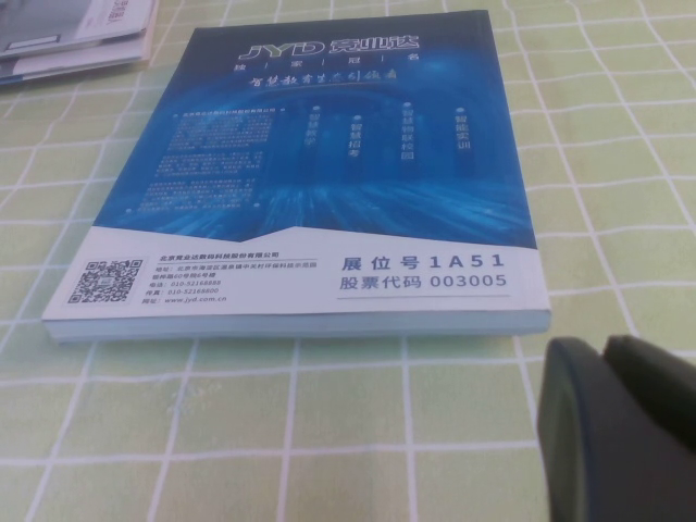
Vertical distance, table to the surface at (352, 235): 1.2 inches
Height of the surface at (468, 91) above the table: 1.2 inches
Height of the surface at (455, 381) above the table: 0.0 inches
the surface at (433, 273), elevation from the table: 1.1 inches
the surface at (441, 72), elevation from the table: 1.2 inches
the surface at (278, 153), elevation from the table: 1.2 inches
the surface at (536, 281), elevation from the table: 1.2 inches
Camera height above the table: 8.8 inches
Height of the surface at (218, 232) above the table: 1.2 inches
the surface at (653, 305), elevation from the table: 0.0 inches
